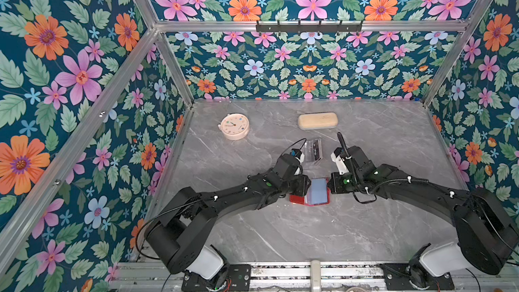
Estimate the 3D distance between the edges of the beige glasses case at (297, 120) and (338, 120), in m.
0.18
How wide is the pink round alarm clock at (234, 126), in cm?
13.3
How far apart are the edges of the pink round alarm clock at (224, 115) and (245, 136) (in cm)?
14.9
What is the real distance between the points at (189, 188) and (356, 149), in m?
0.44
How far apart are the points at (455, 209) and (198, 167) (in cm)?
88.5
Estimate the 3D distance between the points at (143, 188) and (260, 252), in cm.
50.4
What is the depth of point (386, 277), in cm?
75.3
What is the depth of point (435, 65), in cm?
110.5
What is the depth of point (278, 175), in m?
0.69
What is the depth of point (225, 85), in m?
1.21
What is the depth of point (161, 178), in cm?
103.0
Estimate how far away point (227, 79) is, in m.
1.17
